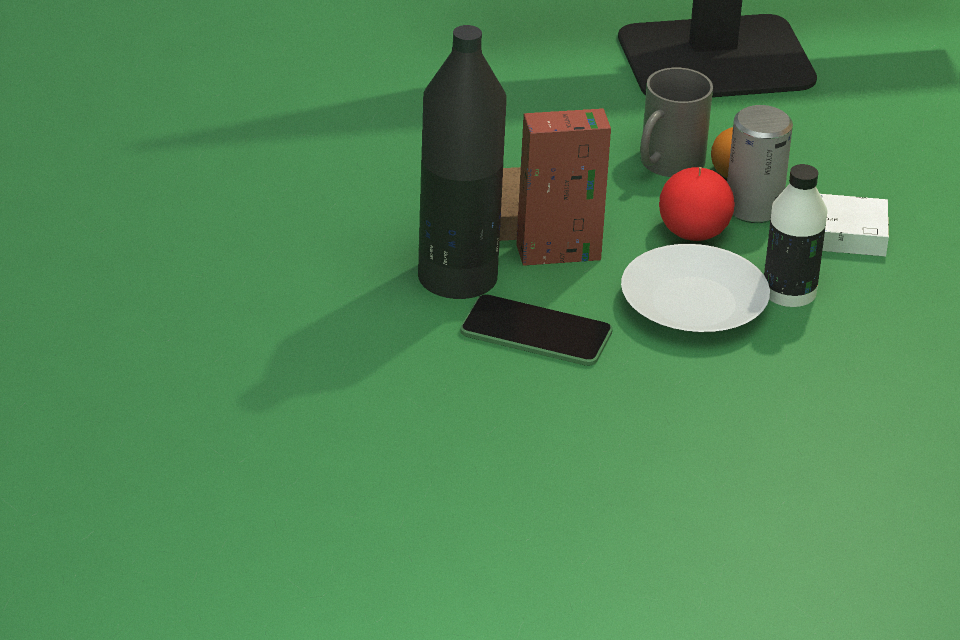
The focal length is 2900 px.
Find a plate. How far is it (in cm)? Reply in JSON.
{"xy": [695, 287], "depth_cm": 318.2}
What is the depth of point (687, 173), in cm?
323.2
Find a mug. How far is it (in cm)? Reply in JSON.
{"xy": [676, 121], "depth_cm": 331.5}
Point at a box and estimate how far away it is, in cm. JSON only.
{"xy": [563, 186], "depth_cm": 315.3}
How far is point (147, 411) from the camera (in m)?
2.979
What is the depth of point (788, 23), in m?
3.629
